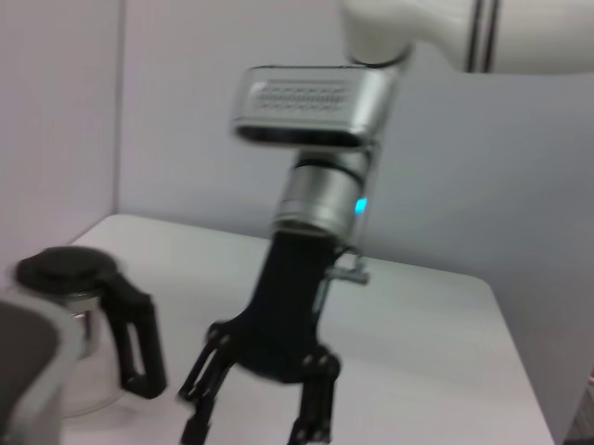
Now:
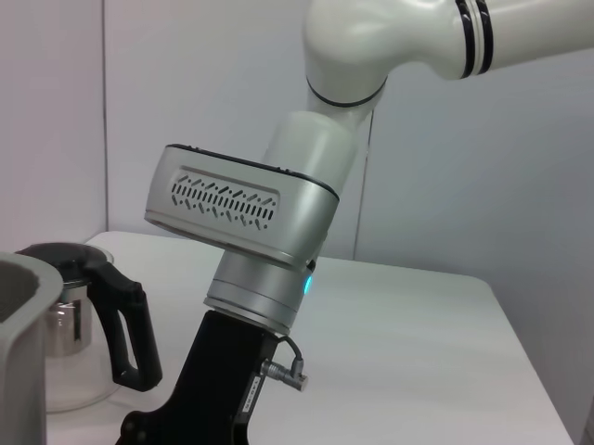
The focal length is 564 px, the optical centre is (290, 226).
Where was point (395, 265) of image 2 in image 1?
[400, 262]
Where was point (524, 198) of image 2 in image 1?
[534, 203]
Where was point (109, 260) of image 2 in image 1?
[120, 269]
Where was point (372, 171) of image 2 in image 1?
[383, 169]
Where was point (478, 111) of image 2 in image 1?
[494, 114]
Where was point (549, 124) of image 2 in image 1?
[565, 131]
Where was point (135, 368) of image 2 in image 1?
[143, 375]
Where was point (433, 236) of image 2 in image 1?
[440, 236]
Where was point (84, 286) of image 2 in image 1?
[96, 298]
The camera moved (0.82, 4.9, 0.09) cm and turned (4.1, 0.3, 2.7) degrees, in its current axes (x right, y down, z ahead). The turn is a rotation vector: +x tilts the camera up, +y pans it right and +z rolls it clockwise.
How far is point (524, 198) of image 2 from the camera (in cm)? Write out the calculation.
Match in image 1: (534, 203)
Lens distortion: small
With the camera's turn undone = (534, 203) rotated by (-4.1, -0.3, -2.7) degrees = (530, 232)
Shift in y = 232 − 198 = 34 px
Pixels from centre = 232 − 226 = 6 px
Depth = (focal length × move down − pixels from centre × move ahead) ÷ shift = (564 × 4.9 − 6 × 0.09) ÷ 34 = (2763.6 − 0.54) ÷ 34 = 2763.06 ÷ 34 = 81.3 cm
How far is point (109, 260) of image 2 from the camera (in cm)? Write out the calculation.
Match in image 1: (120, 269)
Lens distortion: small
With the camera's turn undone = (120, 269) rotated by (-4.1, -0.3, -2.7) degrees = (118, 318)
Shift in y = 318 − 260 = 58 px
Pixels from centre = 318 − 226 = 92 px
Depth = (focal length × move down − pixels from centre × move ahead) ÷ shift = (564 × 4.9 − 92 × 0.09) ÷ 58 = (2763.6 − 8.28) ÷ 58 = 2755.32 ÷ 58 = 47.5 cm
